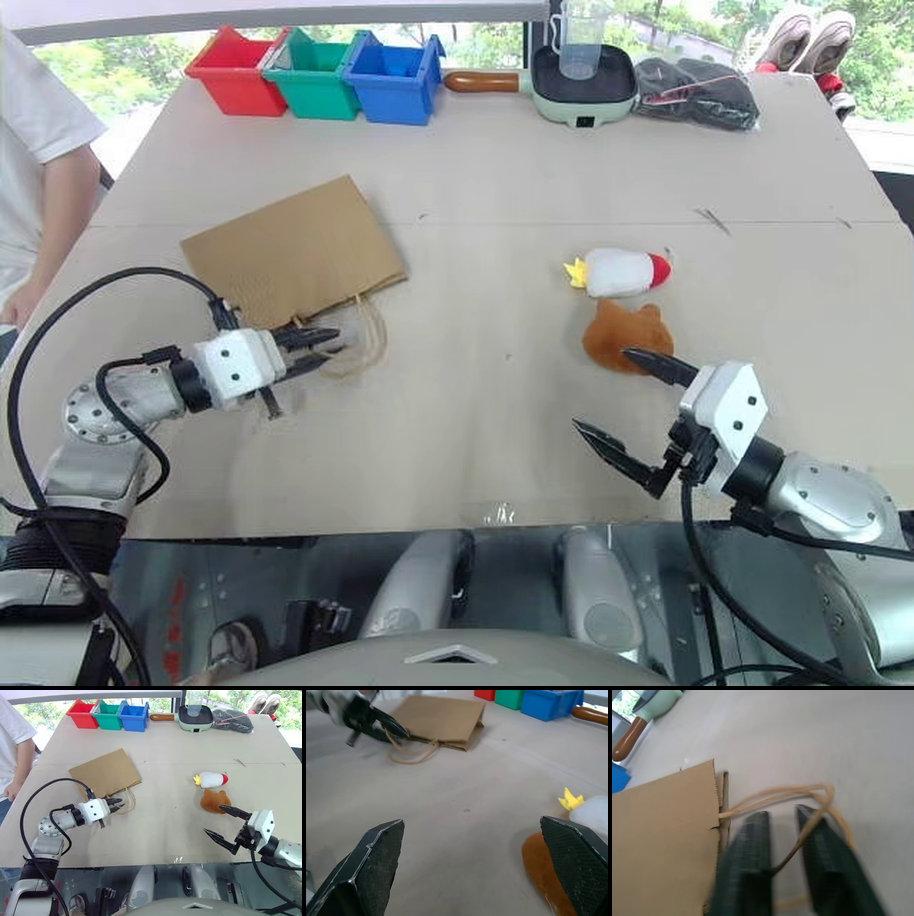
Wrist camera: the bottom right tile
Which has the larger distance to the camera, the spot at pixel (732,828) or the spot at pixel (868,821)?
A. the spot at pixel (732,828)
B. the spot at pixel (868,821)
Answer: A
The spot at pixel (843,741) or the spot at pixel (813,820), farther from camera?
A. the spot at pixel (843,741)
B. the spot at pixel (813,820)
Answer: A
Which one is deeper in the image, the spot at pixel (769,793) or the spot at pixel (900,862)?
A. the spot at pixel (900,862)
B. the spot at pixel (769,793)
Answer: B
Is the spot at pixel (807,797) less than 30 cm away from where the picture was taken?
A. No
B. Yes
Answer: B
How far is the spot at pixel (813,820) to the spot at pixel (900,862)?
A. 2.4 cm
B. 4.5 cm
Answer: B
